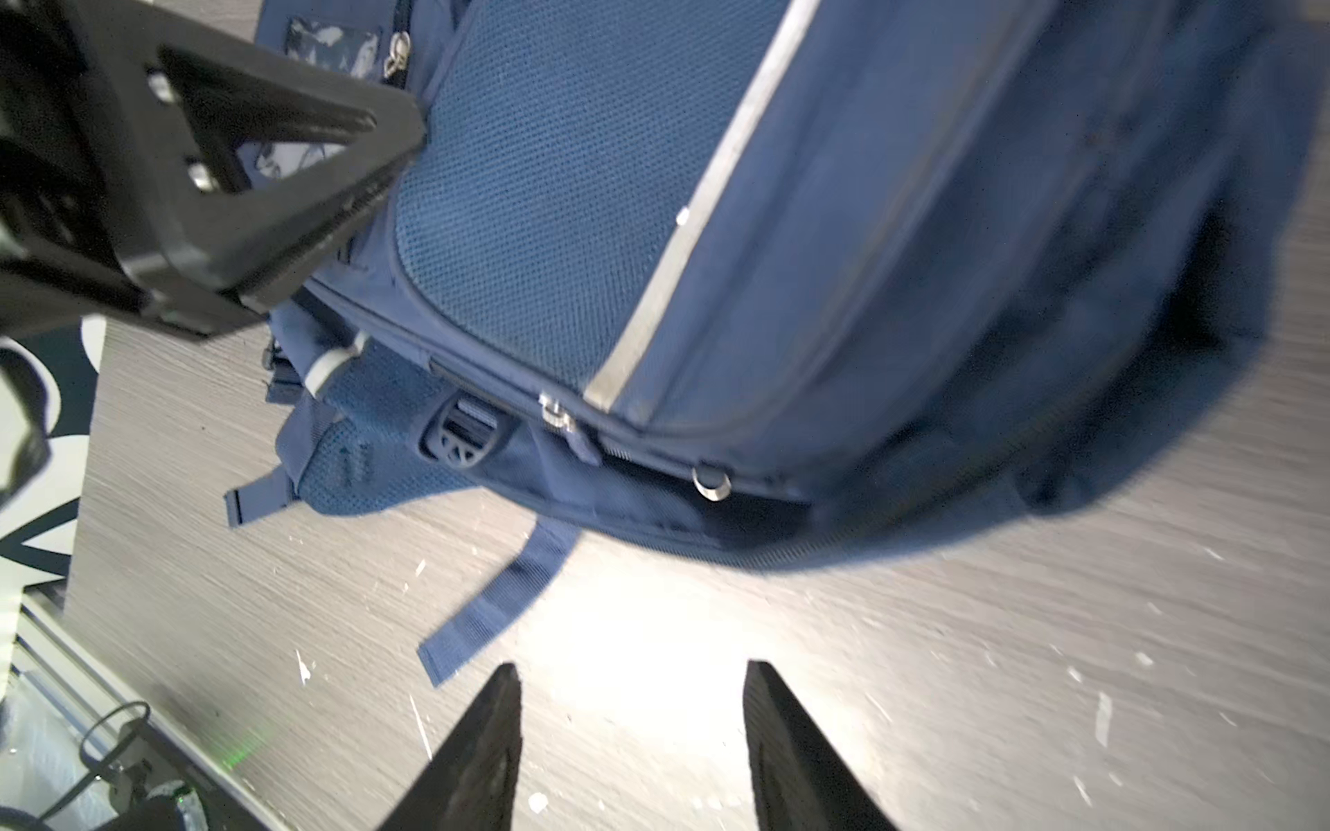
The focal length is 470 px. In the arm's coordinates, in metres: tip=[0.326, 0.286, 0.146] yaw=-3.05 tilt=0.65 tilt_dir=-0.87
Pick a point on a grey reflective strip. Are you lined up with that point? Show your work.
Grey reflective strip: pixel (603, 390)
Going straight down, the gripper lands at: (747, 548)
Offset right in the picture ≈ -0.027 m
Offset up in the picture ≈ 0.061 m
Picture right, in the arm's axes = (cos(yaw), sin(yaw)) = (cos(-3.05), sin(-3.05)) = (-0.996, -0.091)
Picture up, in the arm's axes = (-sin(yaw), cos(yaw)) = (0.091, -0.996)
Move = offset right × picture right + offset up × picture up = -0.027 × (-0.996, -0.091) + 0.061 × (0.091, -0.996) = (0.032, -0.058) m
New position = tip + move = (0.326, 0.286) + (0.032, -0.058) = (0.358, 0.228) m
Length of the move = √(0.032² + (-0.058)²) = 0.066 m
Lined up (within 0.02 m)? 0.066 ≥ 0.02, so no
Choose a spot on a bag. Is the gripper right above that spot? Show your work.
Bag: pixel (792, 284)
Going straight down, the gripper lands at: (747, 548)
Offset right in the picture ≈ 0.029 m
Offset up in the picture ≈ 0.087 m
Picture right, in the arm's axes = (cos(yaw), sin(yaw)) = (cos(-3.05), sin(-3.05)) = (-0.996, -0.091)
Picture up, in the arm's axes = (-sin(yaw), cos(yaw)) = (0.091, -0.996)
Move = offset right × picture right + offset up × picture up = 0.029 × (-0.996, -0.091) + 0.087 × (0.091, -0.996) = (-0.021, -0.089) m
New position = tip + move = (0.326, 0.286) + (-0.021, -0.089) = (0.305, 0.197) m
Length of the move = √((-0.021)² + (-0.089)²) = 0.091 m
Lined up (within 0.02 m)? 0.091 ≥ 0.02, so no
